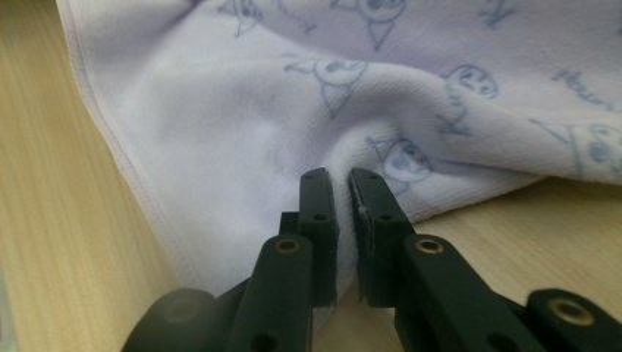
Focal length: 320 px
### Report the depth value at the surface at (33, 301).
About 0.122 metres.

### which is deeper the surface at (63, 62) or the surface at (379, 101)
The surface at (63, 62).

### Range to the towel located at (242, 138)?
About 0.135 metres.

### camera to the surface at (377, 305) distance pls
About 0.080 metres.

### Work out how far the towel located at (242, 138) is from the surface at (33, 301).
About 0.102 metres.

